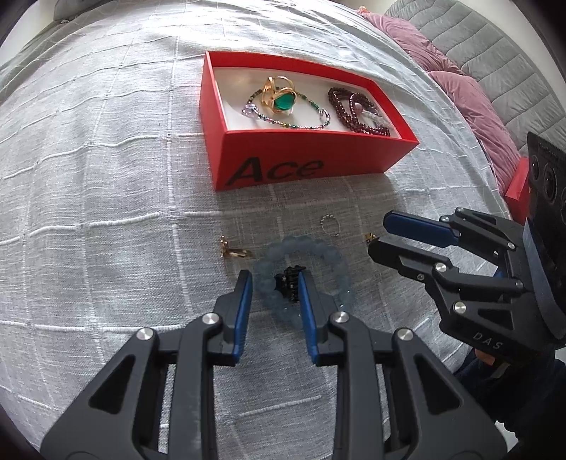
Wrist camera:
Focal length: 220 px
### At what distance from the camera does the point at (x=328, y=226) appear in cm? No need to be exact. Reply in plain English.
In camera coordinates, the point at (x=328, y=226) has a depth of 16 cm.

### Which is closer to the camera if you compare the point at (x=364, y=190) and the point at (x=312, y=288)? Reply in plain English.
For the point at (x=364, y=190) versus the point at (x=312, y=288), closer to the camera is the point at (x=312, y=288).

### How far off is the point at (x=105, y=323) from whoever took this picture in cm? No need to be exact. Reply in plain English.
Looking through the camera, the point at (x=105, y=323) is about 9 cm away.

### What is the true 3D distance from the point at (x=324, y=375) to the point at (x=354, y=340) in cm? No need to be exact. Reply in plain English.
The distance from the point at (x=324, y=375) to the point at (x=354, y=340) is 8 cm.

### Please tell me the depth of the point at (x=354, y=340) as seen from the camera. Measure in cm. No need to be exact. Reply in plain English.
The point at (x=354, y=340) appears at a camera distance of 6 cm.

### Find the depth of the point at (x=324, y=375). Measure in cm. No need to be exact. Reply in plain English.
Along the camera's viewing axis, the point at (x=324, y=375) is 12 cm out.

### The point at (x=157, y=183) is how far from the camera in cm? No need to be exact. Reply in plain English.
The camera sees the point at (x=157, y=183) at a depth of 13 cm.

